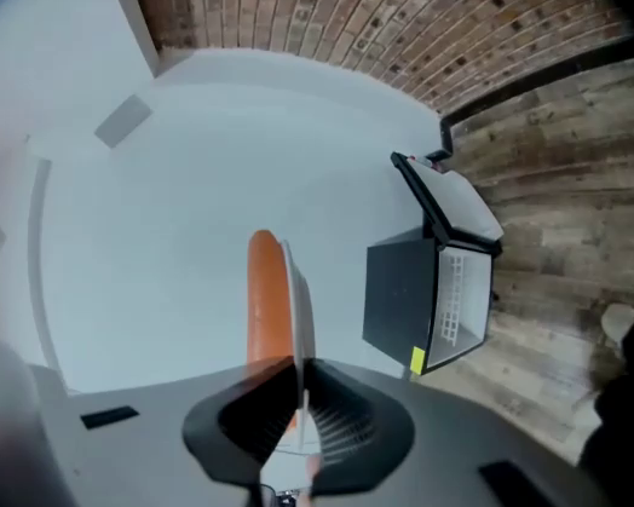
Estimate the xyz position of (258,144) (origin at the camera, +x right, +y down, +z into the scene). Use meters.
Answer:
(-0.230, -0.441, 0.657)

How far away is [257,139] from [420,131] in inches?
29.67

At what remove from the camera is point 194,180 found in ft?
1.925

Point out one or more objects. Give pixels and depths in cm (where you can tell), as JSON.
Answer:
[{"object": "plate", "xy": [304, 304]}, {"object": "carrot", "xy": [266, 300], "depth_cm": 11.7}, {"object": "fridge", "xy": [426, 293], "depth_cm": 49.2}]

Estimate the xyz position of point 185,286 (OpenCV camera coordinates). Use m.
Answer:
(-0.497, 0.120, 0.589)

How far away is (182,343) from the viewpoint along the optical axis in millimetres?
584

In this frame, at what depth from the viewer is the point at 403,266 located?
59.3cm

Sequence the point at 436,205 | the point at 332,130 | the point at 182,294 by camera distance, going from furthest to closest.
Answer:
the point at 332,130
the point at 182,294
the point at 436,205

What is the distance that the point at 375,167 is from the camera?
2.705 ft

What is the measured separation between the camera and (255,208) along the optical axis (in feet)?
2.177

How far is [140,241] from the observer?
0.526 m

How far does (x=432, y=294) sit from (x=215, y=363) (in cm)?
85.0

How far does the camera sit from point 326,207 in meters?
0.750

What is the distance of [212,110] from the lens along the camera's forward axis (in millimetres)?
577

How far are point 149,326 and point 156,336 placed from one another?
54mm

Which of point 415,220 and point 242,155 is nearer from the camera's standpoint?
point 242,155

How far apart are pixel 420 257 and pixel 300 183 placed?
51.8 centimetres

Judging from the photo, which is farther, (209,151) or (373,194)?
(373,194)
